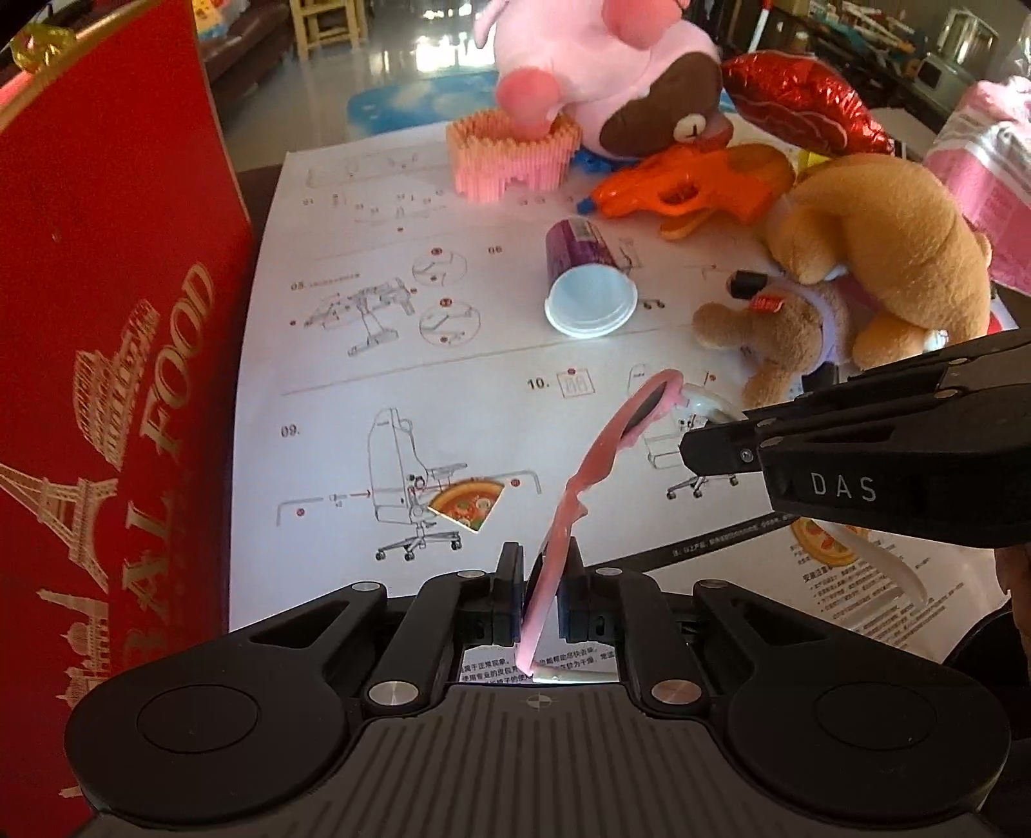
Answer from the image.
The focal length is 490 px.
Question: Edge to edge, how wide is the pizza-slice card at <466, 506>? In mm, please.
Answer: About 24 mm.

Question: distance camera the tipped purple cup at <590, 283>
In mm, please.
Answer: About 248 mm.

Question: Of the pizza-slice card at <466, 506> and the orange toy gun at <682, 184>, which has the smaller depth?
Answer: The pizza-slice card.

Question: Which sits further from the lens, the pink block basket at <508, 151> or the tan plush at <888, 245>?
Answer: The pink block basket.

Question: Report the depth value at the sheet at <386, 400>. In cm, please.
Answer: About 25.1 cm.

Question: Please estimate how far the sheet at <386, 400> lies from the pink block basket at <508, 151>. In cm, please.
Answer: About 19.1 cm.

